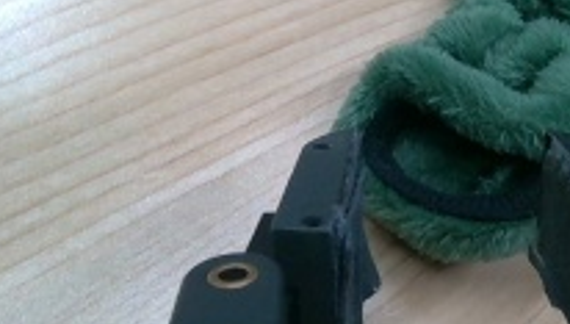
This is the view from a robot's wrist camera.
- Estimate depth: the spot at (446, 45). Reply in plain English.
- The camera depth at the spot at (446, 45) is 13.8 cm.
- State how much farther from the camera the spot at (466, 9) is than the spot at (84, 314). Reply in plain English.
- The camera's distance to the spot at (466, 9) is greater than its distance to the spot at (84, 314) by 4.0 cm.
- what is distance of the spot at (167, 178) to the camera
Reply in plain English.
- In this image, the depth of the spot at (167, 178) is roughly 12.6 cm.
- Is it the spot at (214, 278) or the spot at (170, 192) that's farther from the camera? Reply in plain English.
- Of the two, the spot at (214, 278) and the spot at (170, 192), the farther is the spot at (170, 192).
